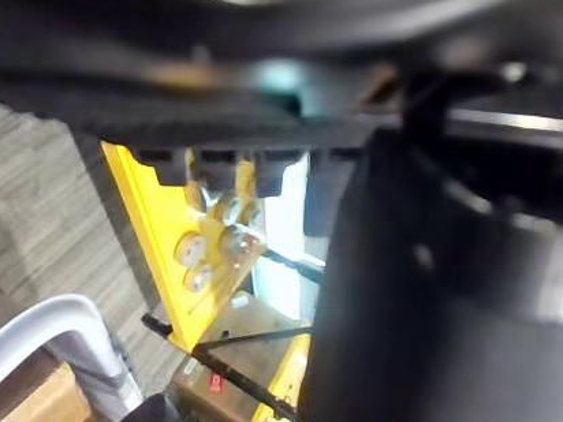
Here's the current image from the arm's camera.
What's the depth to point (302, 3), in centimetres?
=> 4.2 cm.
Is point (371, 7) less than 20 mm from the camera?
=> No.
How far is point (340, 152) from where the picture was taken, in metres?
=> 0.093 m.
